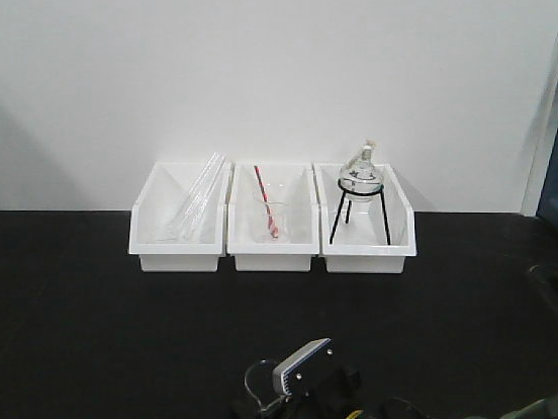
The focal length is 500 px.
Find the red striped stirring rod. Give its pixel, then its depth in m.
(274, 230), 0.959 m
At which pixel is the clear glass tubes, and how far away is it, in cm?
(200, 199), 99.6 cm
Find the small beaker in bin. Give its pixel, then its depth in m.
(262, 232), 0.967 m
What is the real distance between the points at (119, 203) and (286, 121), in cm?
39.4
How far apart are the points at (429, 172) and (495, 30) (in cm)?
29.4
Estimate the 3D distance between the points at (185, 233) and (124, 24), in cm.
40.3
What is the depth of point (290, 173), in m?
1.008
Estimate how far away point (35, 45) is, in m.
0.921
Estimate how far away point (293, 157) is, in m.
1.008
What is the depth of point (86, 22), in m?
0.908
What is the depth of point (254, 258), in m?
0.844
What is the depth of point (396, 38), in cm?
90.9
